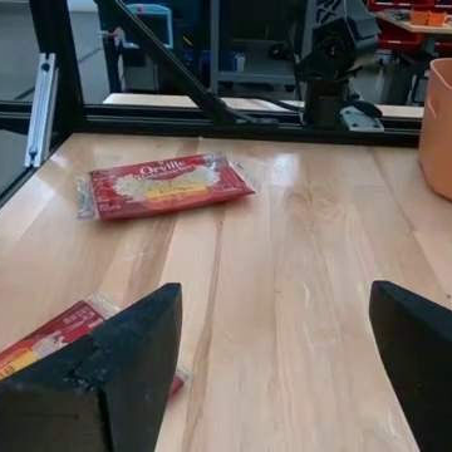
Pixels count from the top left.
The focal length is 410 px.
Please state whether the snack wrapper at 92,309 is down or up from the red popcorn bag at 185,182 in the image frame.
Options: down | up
down
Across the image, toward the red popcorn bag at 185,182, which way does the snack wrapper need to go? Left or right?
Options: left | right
right
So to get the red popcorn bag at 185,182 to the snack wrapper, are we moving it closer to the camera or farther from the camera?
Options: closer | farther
closer
